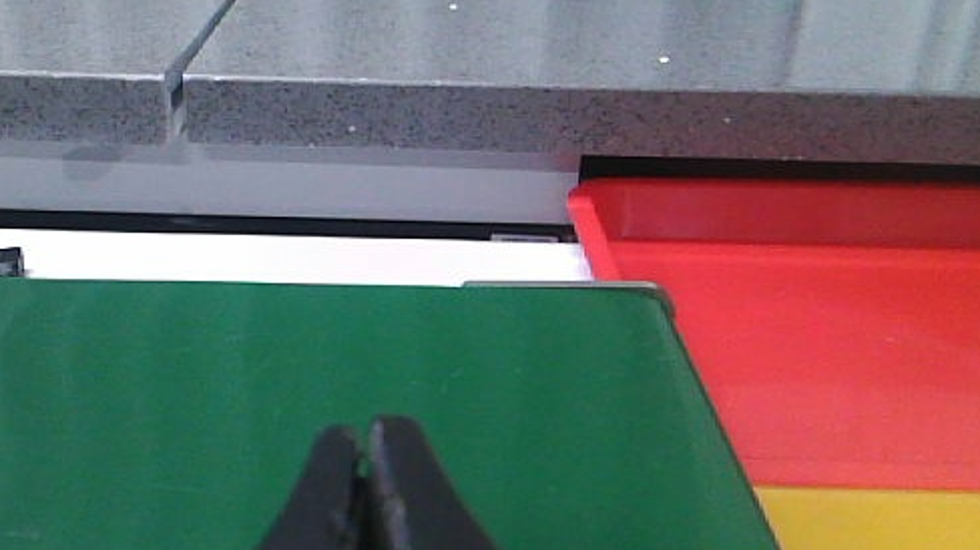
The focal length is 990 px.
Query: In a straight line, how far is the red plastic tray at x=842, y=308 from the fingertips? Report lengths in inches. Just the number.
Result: 17.6
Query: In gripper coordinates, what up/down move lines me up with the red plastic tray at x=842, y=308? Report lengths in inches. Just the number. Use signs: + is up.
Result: -5.5
